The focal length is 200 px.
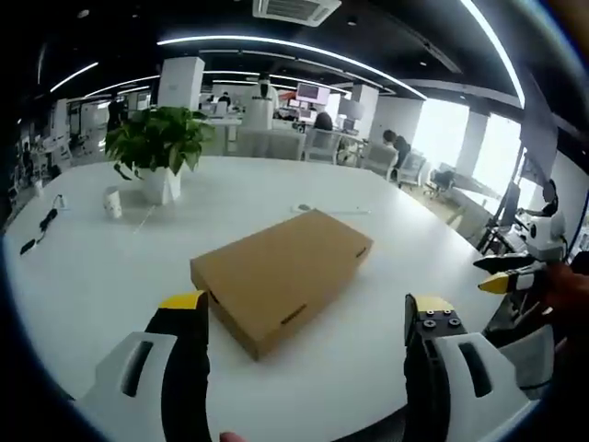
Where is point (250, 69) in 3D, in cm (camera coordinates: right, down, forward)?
(-172.4, -482.7, 505.7)

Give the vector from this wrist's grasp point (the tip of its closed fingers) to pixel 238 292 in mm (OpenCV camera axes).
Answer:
(-76, 47, 95)

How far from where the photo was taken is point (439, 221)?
77.5cm

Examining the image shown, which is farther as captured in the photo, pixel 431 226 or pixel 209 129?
pixel 431 226

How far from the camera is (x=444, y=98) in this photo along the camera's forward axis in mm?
3611

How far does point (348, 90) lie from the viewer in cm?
592.4

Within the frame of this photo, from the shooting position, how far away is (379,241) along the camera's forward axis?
1.767ft

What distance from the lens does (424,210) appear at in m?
0.852

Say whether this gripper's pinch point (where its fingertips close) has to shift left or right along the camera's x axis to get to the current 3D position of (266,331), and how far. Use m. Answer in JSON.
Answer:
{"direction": "left", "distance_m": 0.036}

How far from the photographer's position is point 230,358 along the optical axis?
0.206m

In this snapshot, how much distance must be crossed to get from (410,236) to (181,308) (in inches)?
26.72

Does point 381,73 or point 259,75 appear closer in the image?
point 259,75

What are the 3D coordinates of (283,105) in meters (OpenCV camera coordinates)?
(-0.615, -3.623, 5.802)

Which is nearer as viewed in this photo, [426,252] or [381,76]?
[426,252]

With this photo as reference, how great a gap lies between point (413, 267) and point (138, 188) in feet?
3.171

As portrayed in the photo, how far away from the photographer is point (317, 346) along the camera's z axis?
9.86 inches

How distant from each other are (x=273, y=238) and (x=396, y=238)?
0.429m

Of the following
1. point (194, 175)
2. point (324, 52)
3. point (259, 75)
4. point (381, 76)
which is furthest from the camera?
point (381, 76)

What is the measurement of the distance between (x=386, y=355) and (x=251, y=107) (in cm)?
284.4

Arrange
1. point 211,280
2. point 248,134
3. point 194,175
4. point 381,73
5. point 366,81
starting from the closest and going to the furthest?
point 211,280, point 194,175, point 248,134, point 381,73, point 366,81

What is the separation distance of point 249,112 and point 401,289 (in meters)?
2.739

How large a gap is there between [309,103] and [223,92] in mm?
3990

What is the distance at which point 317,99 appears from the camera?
3101 mm

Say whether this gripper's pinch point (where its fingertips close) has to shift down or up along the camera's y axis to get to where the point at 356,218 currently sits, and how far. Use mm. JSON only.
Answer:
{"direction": "up", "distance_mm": 35}

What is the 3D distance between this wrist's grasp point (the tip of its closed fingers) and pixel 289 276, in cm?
14.0

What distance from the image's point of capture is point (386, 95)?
5.483 meters

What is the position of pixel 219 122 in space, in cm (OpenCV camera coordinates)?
(-147.1, -163.2, 297.5)
